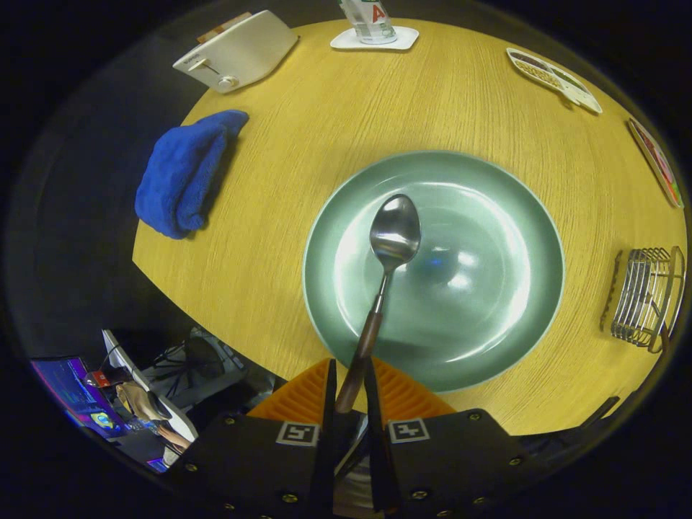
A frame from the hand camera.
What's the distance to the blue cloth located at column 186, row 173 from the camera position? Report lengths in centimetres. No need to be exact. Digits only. 19
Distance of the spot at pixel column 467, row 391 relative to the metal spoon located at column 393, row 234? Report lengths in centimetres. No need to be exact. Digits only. 15
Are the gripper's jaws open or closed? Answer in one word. Closed
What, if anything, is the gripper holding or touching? The gripper is holding a spoon by its brown handle.
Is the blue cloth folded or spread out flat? Folded
